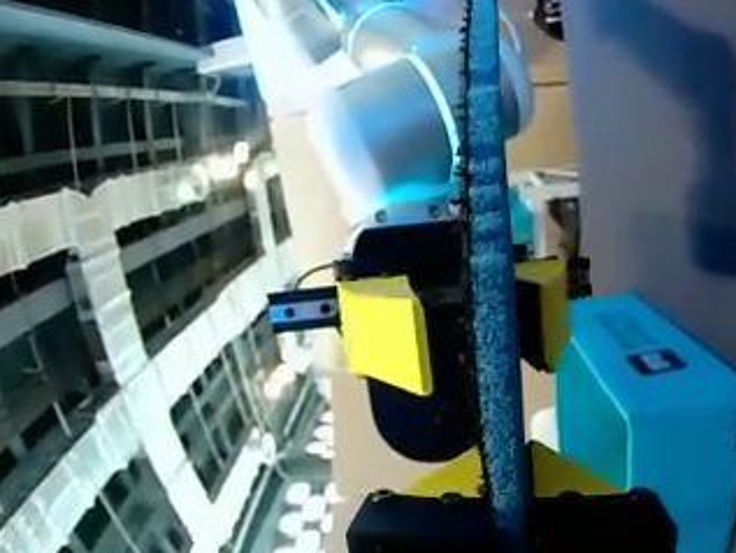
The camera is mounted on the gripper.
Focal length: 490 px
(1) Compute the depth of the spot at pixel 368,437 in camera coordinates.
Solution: That's 2.68 m.
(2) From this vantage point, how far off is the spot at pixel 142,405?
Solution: I'd estimate 4.78 m.
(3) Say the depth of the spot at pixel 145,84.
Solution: Roughly 5.41 m.
